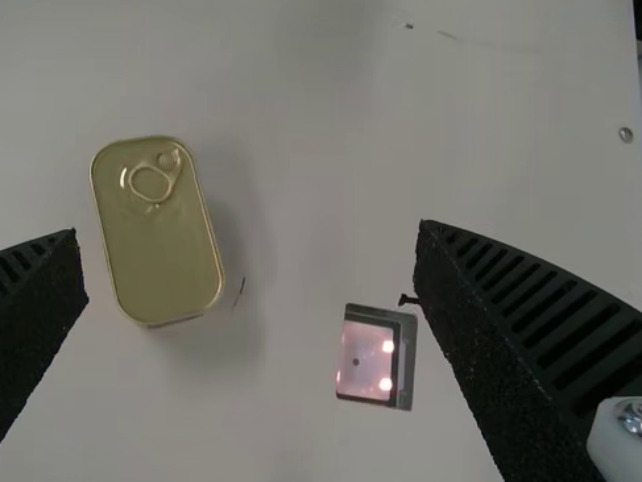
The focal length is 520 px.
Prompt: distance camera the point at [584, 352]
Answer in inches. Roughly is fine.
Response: 3 inches

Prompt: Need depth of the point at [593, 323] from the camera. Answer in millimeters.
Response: 82 millimeters

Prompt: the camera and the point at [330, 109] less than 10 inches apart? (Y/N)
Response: N

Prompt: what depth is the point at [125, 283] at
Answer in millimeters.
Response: 262 millimeters

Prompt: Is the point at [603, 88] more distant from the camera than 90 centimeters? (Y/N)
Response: N

